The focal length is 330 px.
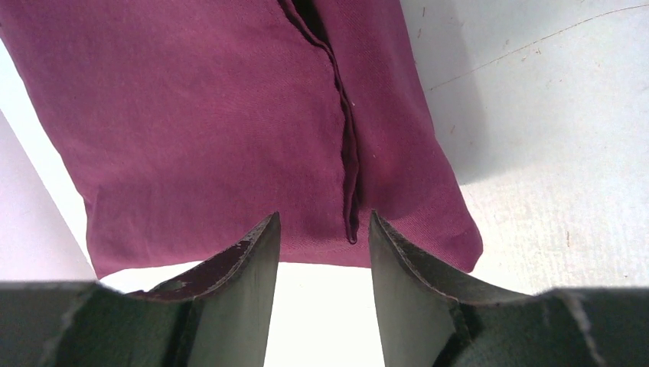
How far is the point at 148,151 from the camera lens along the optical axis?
10.56 inches

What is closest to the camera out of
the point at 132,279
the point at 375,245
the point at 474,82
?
the point at 375,245

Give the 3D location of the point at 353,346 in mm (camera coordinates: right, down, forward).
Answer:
(25, 160, 323)

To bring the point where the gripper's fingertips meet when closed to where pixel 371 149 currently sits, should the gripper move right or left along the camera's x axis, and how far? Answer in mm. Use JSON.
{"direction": "right", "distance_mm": 21}

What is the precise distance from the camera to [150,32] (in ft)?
0.718

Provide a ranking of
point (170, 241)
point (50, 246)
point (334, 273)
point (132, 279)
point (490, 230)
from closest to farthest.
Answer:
point (490, 230), point (170, 241), point (334, 273), point (132, 279), point (50, 246)

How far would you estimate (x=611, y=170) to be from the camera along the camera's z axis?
162 mm

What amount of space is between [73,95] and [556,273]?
0.386 metres

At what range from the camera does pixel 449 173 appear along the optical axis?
0.152 meters

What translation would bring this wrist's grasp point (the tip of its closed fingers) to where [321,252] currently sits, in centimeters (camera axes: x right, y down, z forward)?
(-0.2, 2.2, 3.8)

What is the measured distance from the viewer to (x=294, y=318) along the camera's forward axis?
35.7 cm

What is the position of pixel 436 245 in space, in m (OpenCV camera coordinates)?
(0.051, 0.029, 0.153)

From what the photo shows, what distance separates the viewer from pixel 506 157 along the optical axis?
7.29 inches

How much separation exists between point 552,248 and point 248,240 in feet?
0.585

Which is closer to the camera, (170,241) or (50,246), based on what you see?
(170,241)

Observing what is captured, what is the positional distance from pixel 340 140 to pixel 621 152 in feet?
0.446

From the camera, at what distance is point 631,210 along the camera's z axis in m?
0.164

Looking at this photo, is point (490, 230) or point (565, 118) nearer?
point (565, 118)

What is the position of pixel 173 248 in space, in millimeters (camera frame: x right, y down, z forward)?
(-123, 52, 262)

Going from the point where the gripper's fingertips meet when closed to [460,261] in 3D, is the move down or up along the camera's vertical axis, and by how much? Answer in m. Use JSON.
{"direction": "down", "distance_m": 0.020}

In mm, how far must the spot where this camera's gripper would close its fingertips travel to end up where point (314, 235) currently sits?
35

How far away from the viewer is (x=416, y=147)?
5.64 inches

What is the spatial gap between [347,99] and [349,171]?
3.3 cm

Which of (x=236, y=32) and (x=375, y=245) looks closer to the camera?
(x=375, y=245)

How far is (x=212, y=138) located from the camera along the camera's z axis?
230mm

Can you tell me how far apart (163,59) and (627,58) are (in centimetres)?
25.9

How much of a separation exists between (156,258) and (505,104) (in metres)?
0.276
